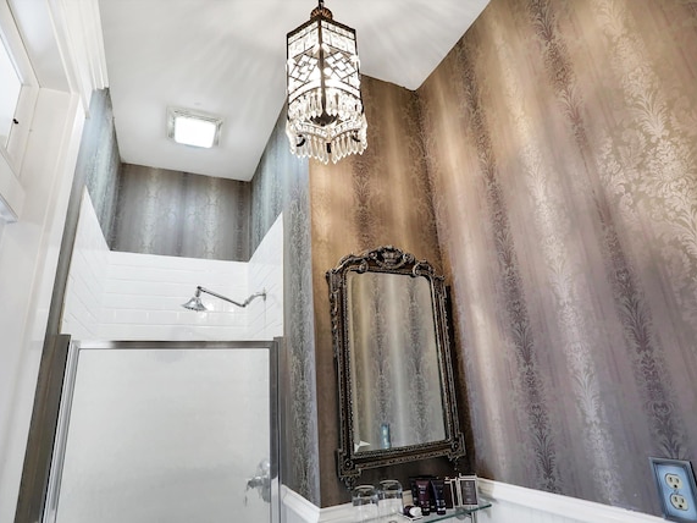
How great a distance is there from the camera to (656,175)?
1049mm

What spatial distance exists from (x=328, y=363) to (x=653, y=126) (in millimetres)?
1298

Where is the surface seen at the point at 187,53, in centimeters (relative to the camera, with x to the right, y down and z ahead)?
(-80, -103, 191)

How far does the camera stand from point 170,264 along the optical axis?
2733 millimetres

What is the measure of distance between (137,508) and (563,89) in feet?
7.06

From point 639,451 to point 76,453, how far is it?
5.86 ft

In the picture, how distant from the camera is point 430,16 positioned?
1.77 meters

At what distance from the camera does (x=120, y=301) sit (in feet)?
8.27

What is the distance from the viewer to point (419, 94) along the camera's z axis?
7.18 ft

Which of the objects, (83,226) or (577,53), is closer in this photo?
(577,53)

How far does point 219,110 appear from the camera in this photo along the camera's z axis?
2336 mm

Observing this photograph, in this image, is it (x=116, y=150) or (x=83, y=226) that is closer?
(x=83, y=226)

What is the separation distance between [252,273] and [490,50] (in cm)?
197

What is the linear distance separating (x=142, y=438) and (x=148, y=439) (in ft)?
0.07

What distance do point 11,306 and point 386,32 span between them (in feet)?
5.94

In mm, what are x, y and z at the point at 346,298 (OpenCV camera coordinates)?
(-10, 157, 1616)

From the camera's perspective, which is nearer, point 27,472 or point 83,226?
point 27,472

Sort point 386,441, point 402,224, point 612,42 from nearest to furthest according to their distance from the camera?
point 612,42 → point 386,441 → point 402,224

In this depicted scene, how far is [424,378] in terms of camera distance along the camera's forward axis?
64.8 inches

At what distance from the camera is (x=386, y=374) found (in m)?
1.60

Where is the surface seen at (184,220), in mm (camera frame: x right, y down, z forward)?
(-1260, -315, 2973)

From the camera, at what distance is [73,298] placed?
1.65m

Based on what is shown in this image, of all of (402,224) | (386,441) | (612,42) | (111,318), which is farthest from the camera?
(111,318)
